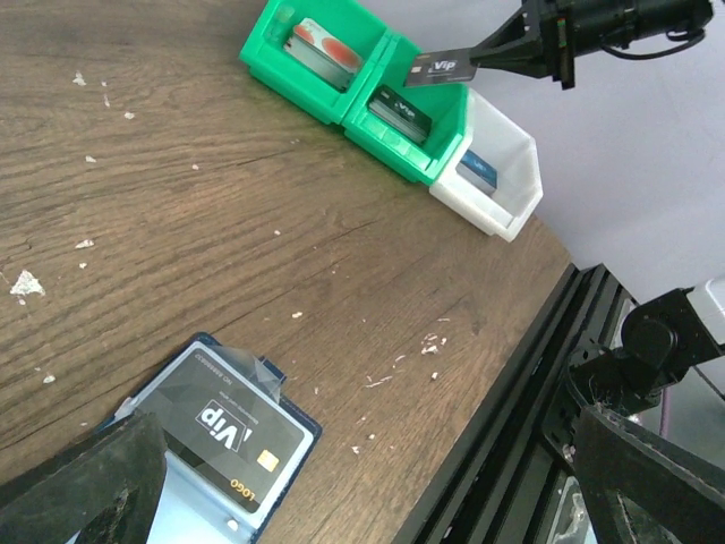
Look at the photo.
If a scanner moves across this frame left to right, which of the black frame rail seen at [499, 431] or the dark grey Vip card seen at [221, 425] gets scanned earlier?
A) the black frame rail B) the dark grey Vip card
-> B
If this scene were split into depth-ordered layers for compositing, would the layer for the black frame rail seen at [499, 431] sit below the layer for the dark grey Vip card seen at [221, 425]?
A) no B) yes
-> B
Which way should the black frame rail seen at [499, 431] slide to reach the farther side edge of the photo, right or left?
A) left B) right
-> A
To keep clear of the dark grey Vip card seen at [221, 425], should the operator jog the gripper to the right or left, as seen in the camera image?
A) right B) left
-> A
With focus locked on the black frame rail seen at [499, 431], does the dark grey Vip card seen at [221, 425] sit behind the focus or in front of the focus?
A) behind the focus B) in front of the focus
-> B
